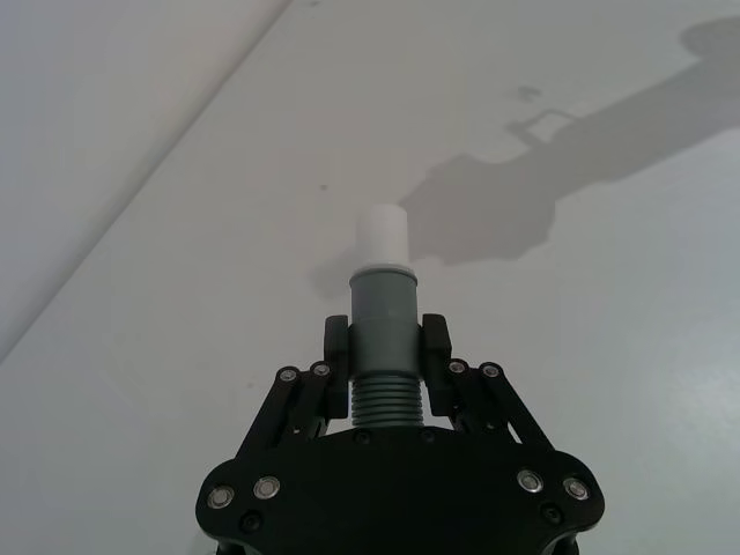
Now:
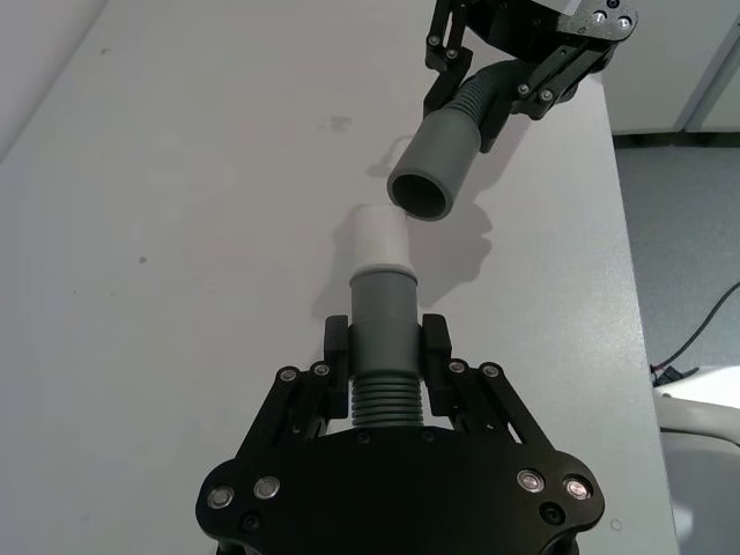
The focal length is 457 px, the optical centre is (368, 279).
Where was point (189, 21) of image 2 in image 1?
out of view
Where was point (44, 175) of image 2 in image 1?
[270, 104]
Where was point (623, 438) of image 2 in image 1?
out of view
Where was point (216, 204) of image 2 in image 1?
[411, 152]
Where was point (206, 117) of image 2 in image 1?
[410, 74]
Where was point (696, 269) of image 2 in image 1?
out of view
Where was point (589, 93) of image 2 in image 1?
out of view
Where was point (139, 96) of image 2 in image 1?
[353, 48]
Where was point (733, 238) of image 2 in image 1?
out of view
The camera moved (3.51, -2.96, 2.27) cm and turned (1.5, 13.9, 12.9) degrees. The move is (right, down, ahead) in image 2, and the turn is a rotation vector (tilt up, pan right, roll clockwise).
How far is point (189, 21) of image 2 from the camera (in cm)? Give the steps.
Match in image 1: out of view, so can't triangulate
Estimated depth ≈ 47.6 cm
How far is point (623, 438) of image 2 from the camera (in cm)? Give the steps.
Match in image 1: out of view, so can't triangulate
Estimated depth ≈ 23.2 cm
